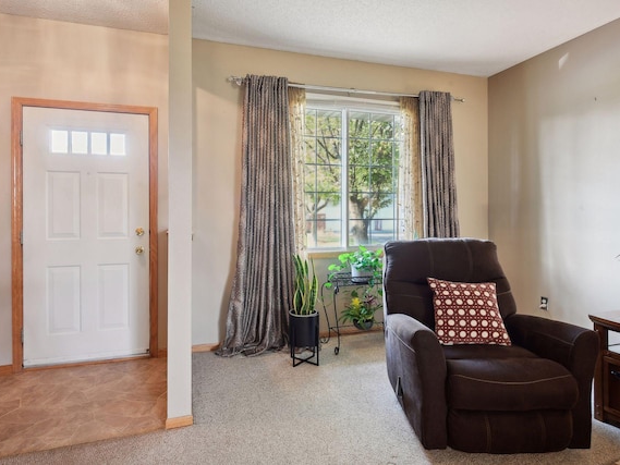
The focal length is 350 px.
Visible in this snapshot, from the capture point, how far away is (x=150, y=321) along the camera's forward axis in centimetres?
289

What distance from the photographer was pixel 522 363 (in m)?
1.74

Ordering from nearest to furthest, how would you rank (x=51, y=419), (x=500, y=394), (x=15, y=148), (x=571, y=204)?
(x=500, y=394) → (x=51, y=419) → (x=15, y=148) → (x=571, y=204)

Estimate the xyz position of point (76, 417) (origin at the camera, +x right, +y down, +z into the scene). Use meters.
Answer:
(-1.36, 1.08, 2.01)

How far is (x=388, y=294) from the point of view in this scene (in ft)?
7.52

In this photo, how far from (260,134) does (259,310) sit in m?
1.53

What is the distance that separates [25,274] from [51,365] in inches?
28.5

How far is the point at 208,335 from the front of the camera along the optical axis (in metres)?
3.06

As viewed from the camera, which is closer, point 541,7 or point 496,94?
point 541,7

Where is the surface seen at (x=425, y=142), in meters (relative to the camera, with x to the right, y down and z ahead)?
(1.16, -0.91, 3.61)

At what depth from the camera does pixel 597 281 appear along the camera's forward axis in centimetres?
297

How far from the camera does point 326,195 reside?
138 inches

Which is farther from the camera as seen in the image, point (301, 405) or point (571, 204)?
point (571, 204)

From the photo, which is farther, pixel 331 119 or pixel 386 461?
pixel 331 119

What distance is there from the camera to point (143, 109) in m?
2.84

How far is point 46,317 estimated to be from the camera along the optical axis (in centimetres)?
265

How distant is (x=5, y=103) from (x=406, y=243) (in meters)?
3.07

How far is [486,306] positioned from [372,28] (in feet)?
7.47

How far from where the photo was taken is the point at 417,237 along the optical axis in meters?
3.66

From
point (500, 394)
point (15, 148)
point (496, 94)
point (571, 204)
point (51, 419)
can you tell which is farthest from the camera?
point (496, 94)

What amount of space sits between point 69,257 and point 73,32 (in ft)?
5.72

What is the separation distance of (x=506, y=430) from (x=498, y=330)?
556mm

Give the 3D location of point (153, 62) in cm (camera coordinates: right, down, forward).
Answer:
(-129, -140, 286)
